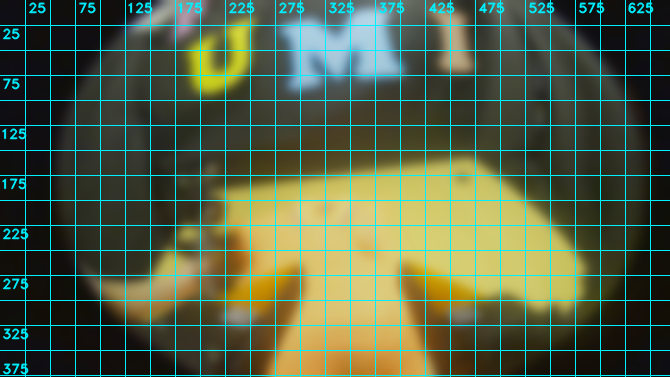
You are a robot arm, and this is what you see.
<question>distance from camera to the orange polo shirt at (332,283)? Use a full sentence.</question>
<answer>The depth of the orange polo shirt at (332,283) is 32.6 centimetres.</answer>
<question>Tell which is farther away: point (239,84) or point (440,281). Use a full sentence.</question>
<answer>Comparing how far point (239,84) and point (440,281) are from the camera, the farther is point (239,84).</answer>
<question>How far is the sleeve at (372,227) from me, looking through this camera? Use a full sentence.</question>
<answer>In this image, the depth of the sleeve at (372,227) is roughly 42.6 centimetres.</answer>
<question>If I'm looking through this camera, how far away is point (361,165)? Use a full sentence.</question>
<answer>The distance between the lens and point (361,165) is 67.5 centimetres.</answer>
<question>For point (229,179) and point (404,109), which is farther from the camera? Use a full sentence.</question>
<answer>Between point (229,179) and point (404,109), the object deeper in the scene is point (229,179).</answer>
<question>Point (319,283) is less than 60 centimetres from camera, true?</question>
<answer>Yes</answer>
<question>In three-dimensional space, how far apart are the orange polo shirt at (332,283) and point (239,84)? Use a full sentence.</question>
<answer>A string stretched from the orange polo shirt at (332,283) to point (239,84) would measure 68.4 centimetres.</answer>
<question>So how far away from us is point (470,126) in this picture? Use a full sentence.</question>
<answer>In this image, the depth of point (470,126) is roughly 55.4 centimetres.</answer>
